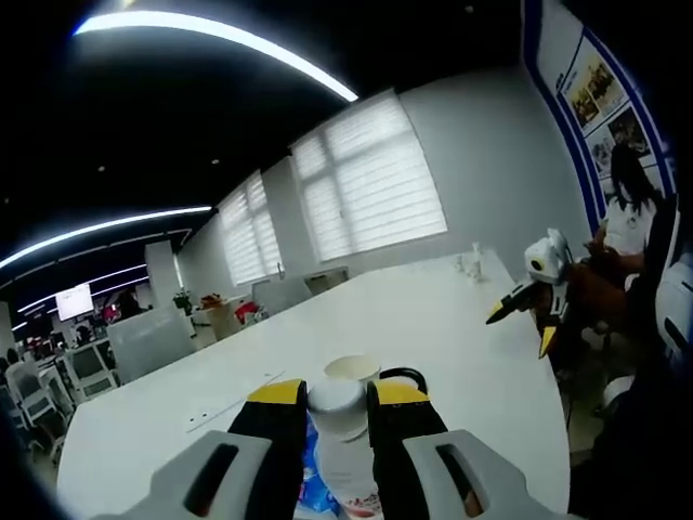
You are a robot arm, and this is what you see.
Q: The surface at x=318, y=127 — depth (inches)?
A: about 101.4 inches
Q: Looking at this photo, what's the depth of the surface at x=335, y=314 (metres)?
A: about 0.931 metres
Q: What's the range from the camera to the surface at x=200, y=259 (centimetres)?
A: about 499.9 centimetres
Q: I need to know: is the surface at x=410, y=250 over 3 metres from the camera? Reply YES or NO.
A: NO
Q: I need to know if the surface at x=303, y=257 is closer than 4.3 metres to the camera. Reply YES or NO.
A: YES
